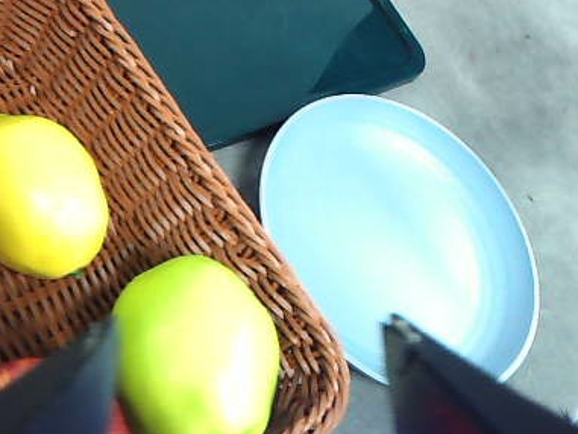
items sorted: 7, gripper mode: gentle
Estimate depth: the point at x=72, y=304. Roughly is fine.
approximately 323 millimeters
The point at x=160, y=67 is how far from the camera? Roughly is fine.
approximately 420 millimeters
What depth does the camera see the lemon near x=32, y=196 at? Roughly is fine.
approximately 281 millimeters
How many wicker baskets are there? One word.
One
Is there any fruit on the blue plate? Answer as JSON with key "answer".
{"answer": "no"}
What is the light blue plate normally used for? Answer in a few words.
Serving or holding food
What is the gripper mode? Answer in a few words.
Gentle
